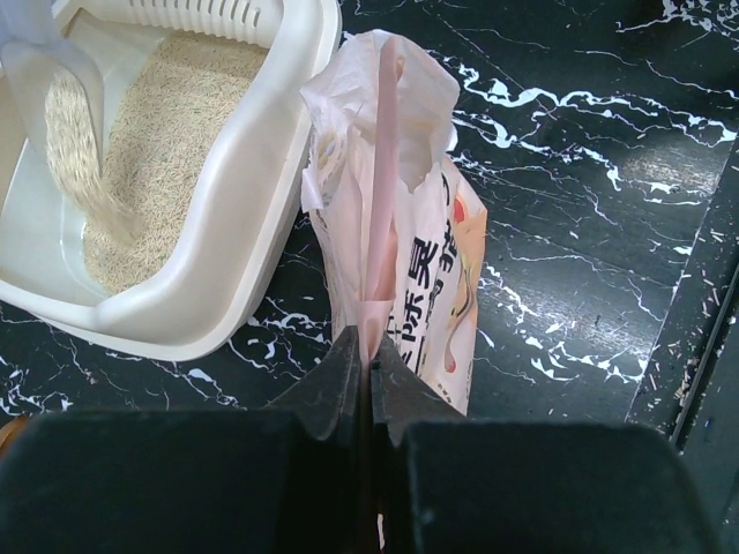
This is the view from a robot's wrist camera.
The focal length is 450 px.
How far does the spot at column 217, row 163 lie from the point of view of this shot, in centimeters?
From where the picture was taken, the spot at column 217, row 163 is about 30.4 cm away.
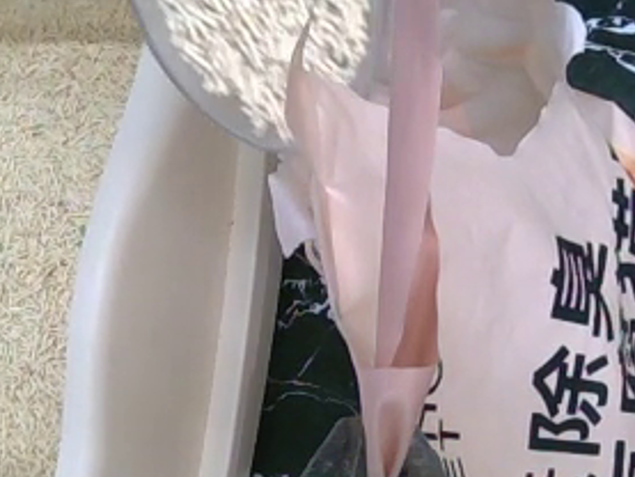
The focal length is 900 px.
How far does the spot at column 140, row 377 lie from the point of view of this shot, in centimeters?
From where the picture was taken, the spot at column 140, row 377 is about 31.7 cm away.
